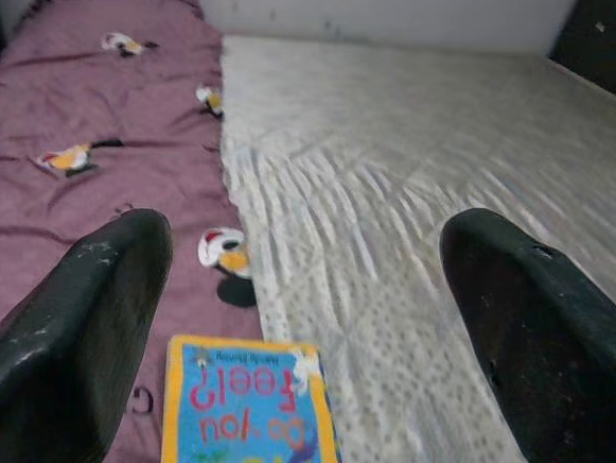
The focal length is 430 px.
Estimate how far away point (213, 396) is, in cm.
40.1
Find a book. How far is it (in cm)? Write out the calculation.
Position in the image: (244, 406)
Opposite edges: (164, 399), (326, 399)
Size in the image = 326 - 164 = 162 px
Physical size ≈ 15.8 cm
Depth = focal length * physical size / size in the image = 430 * 15.8 / 162 = 41.9 cm
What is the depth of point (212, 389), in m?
0.406
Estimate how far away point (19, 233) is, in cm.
54.8
